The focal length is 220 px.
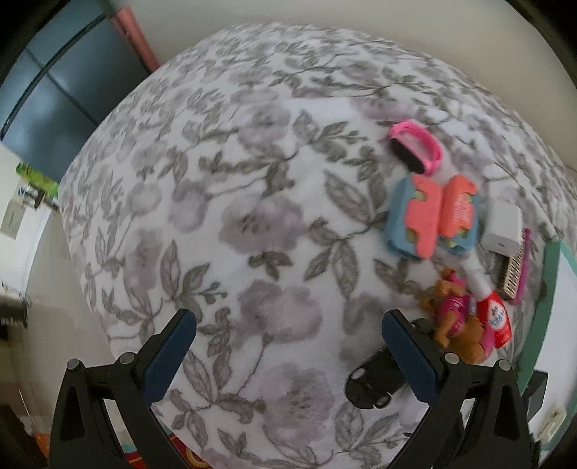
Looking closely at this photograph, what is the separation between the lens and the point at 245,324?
165 millimetres

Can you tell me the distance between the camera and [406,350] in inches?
3.13

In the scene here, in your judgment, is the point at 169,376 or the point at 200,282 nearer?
the point at 169,376

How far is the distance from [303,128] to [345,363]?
22.3 cm

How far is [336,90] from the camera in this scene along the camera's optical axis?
0.226 meters

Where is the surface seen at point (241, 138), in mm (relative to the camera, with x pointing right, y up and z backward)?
(-51, 120, -219)

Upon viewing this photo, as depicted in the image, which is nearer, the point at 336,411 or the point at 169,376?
the point at 169,376

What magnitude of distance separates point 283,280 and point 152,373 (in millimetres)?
121

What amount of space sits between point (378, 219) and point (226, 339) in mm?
158

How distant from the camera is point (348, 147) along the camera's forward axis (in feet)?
0.643

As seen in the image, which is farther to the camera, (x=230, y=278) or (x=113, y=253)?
(x=113, y=253)

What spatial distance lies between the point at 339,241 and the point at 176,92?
1.278ft

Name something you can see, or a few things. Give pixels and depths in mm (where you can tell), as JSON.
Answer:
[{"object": "pink roll", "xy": [133, 40]}, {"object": "dark cabinet", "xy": [54, 101]}, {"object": "dog toy", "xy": [458, 318], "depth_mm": 117}]

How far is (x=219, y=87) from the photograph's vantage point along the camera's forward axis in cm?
26.9

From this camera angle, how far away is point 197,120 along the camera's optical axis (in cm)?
24.7

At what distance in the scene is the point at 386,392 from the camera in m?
0.115

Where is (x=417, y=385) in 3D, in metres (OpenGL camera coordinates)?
(0.053, -0.056, -0.065)

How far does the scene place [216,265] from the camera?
7.18 inches
